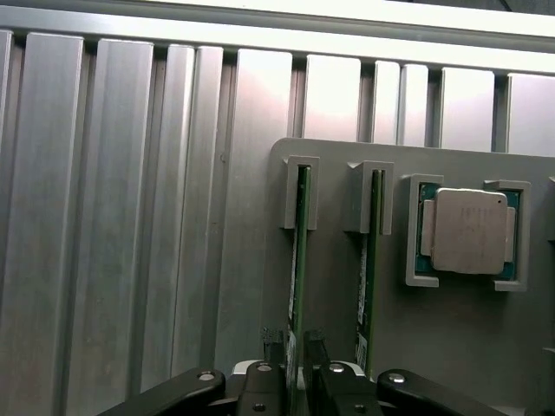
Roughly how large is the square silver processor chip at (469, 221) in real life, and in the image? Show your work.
True size ≈ 4.3 cm
Endpoints: (466, 273), (472, 190)
Apparent size = √((472 - 466)² + (273 - 190)²) = 83 px
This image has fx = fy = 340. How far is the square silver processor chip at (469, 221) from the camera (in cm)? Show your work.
Distance from the camera = focal length · true size / apparent size = 340 · 4.3 / 83 = 17.6 cm
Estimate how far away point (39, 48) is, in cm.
19.1
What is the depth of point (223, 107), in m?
0.196
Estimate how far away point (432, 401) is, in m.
0.084
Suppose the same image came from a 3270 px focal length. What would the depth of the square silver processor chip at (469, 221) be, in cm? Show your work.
Distance from the camera = focal length · true size / apparent size = 3270 · 4.3 / 83 = 169.4 cm
